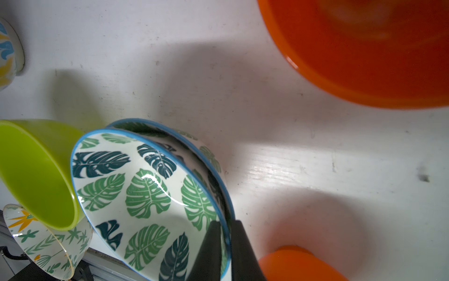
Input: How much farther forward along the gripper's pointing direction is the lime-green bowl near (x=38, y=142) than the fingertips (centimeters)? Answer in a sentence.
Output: In the pointing direction, the distance still to close between the jaws and the lime-green bowl near (x=38, y=142) is 4.9 centimeters.
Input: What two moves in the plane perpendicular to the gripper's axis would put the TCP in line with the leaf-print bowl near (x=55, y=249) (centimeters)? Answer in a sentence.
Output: The sideways and vertical offset from the gripper's axis to the leaf-print bowl near (x=55, y=249) is 25.8 centimeters left and 15.8 centimeters down.
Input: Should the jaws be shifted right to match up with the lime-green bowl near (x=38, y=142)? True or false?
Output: False.
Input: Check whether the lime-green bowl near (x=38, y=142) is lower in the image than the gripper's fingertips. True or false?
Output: False.
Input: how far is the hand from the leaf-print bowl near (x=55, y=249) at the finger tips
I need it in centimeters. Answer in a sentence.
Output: From the fingertips, the distance to the leaf-print bowl near (x=55, y=249) comes to 31.3 centimeters.
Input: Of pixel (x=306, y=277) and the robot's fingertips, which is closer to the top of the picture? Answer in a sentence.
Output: The robot's fingertips are closer to the top edge than pixel (x=306, y=277).
